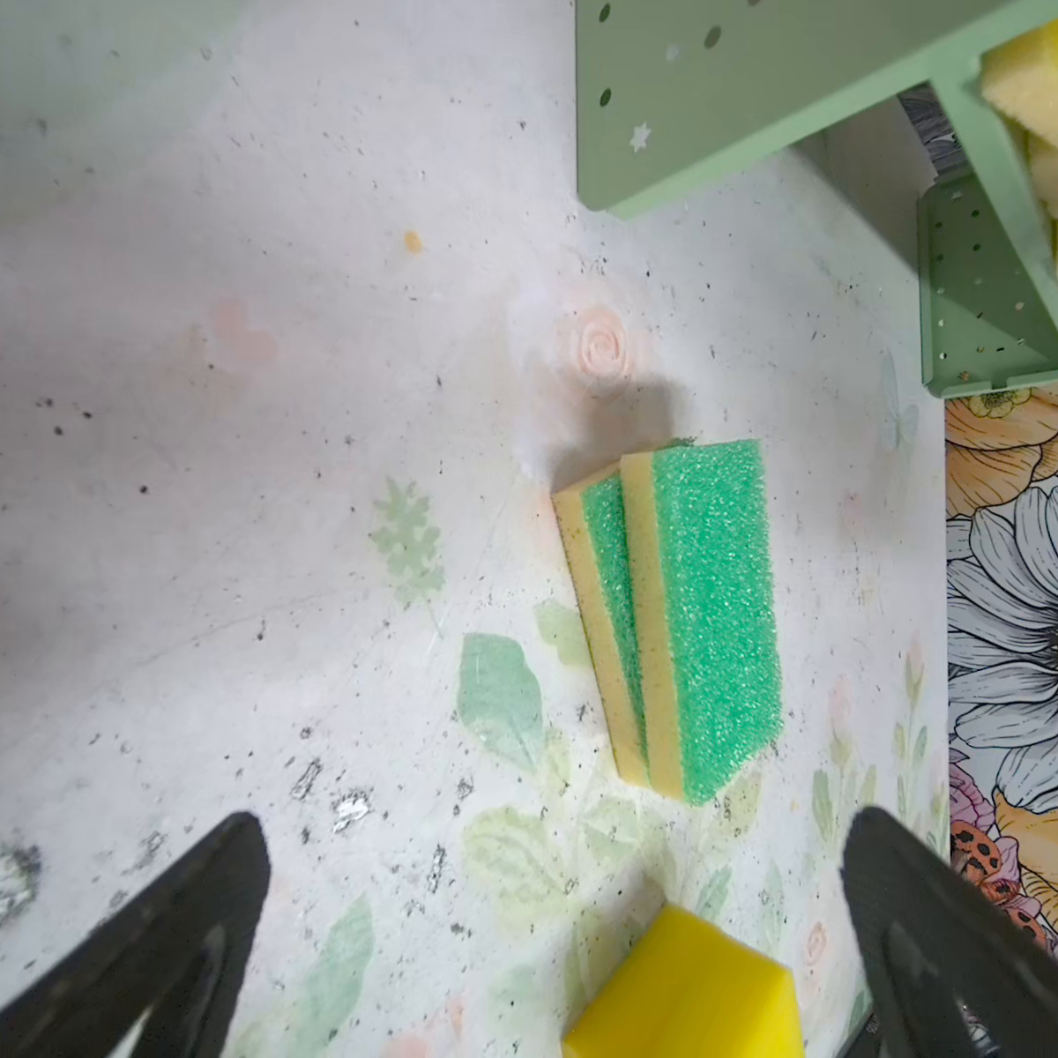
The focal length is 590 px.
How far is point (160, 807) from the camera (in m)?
0.130
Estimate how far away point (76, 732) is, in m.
0.120
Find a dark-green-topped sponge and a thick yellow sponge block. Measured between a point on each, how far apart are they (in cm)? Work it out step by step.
Dark-green-topped sponge: at (696, 512), depth: about 20.9 cm
Thick yellow sponge block: at (696, 997), depth: about 22.0 cm
Difference across the image: about 16.8 cm
Depth difference = 22.0 - 20.9 = 1.1 cm
Distance = sqrt(difference across the image^2 + depth difference^2) = sqrt(16.8^2 + 1.1^2) = 16.8 cm
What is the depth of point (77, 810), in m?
0.120
